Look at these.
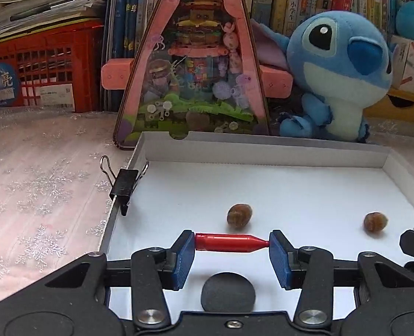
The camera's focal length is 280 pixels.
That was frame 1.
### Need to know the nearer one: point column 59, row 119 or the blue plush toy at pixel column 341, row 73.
The blue plush toy at pixel column 341, row 73, I think.

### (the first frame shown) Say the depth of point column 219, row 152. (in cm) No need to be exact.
Estimated at 28 cm.

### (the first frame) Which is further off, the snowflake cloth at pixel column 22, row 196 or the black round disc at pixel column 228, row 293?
My answer is the snowflake cloth.

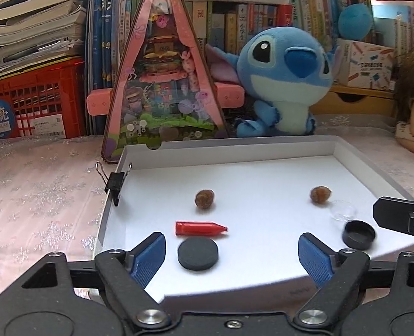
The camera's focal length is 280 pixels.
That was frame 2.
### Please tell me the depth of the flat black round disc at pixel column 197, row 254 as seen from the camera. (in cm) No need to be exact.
About 21 cm.

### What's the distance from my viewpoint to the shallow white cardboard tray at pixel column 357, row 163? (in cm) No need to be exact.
About 33 cm from the camera.

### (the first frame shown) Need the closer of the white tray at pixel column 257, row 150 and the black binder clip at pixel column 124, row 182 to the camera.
the black binder clip

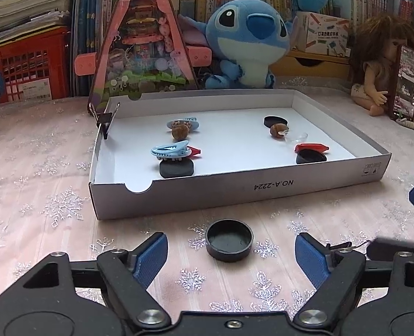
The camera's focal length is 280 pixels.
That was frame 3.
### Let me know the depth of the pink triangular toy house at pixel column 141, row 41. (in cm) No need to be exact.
38 cm from the camera.

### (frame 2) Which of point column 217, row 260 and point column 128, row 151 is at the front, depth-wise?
Going with point column 217, row 260.

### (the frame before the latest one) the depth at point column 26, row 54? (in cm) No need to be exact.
Roughly 35 cm from the viewpoint.

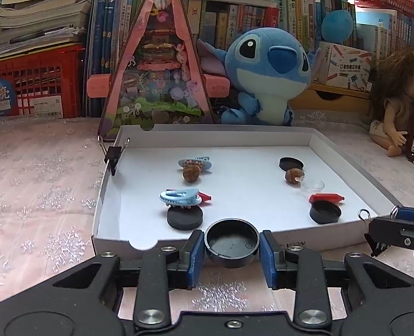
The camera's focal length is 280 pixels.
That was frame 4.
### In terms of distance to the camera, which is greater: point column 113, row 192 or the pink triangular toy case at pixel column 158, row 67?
The pink triangular toy case at pixel column 158, row 67 is farther.

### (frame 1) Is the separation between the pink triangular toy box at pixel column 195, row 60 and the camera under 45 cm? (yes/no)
Yes

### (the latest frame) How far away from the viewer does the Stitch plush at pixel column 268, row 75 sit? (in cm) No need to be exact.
That's 39 cm.

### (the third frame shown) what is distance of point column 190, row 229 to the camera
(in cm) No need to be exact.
21 cm or so.

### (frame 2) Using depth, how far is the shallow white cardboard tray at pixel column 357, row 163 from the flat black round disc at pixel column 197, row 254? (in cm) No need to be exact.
approx 25 cm

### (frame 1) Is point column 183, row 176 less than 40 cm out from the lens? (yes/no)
Yes

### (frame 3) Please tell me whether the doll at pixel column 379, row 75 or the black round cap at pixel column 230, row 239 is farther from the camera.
The doll lies farther out.

